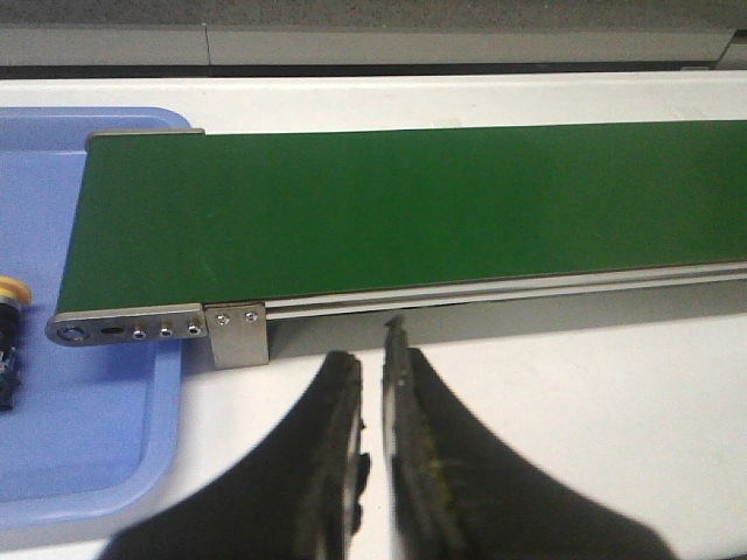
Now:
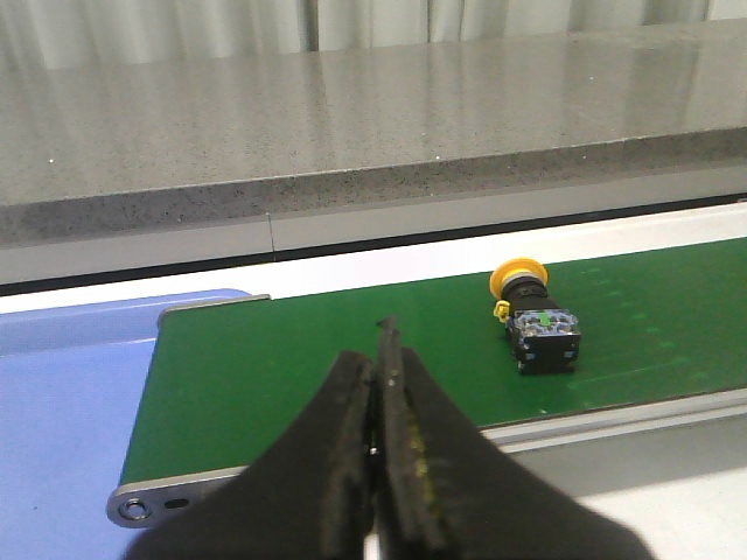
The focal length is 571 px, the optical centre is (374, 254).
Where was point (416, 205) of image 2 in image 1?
[366, 35]
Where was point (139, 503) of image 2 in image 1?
[77, 328]
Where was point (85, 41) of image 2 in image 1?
out of view
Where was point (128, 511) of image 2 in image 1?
[66, 333]
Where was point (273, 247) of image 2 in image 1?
[209, 61]
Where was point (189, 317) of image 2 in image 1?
[119, 144]
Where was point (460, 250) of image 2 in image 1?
[406, 90]
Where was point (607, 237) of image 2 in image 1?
[551, 93]
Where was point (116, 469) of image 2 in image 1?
[50, 285]
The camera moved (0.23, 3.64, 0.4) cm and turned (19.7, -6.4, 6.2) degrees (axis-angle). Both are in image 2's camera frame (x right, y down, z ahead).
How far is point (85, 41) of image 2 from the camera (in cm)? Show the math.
Same point in image 1: out of view, so can't triangulate
Depth by eye ≈ 101.0 cm
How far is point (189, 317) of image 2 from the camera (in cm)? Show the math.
Same point in image 1: (119, 144)
Lens distortion: small
Corrected for the turn = (119, 144) rotated by (-19.7, 6.4, -6.2) degrees = (193, 366)
Shift in y = 366 − 317 = 49 px
Pixels from centre = 366 − 254 = 112 px
Depth = (focal length × move down − pixels from centre × move ahead) / shift = (571 × 3.64 − 112 × 0.4) / 49 = (2078.44 − 44.8) / 49 = 2033.64 / 49 = 41.5 cm
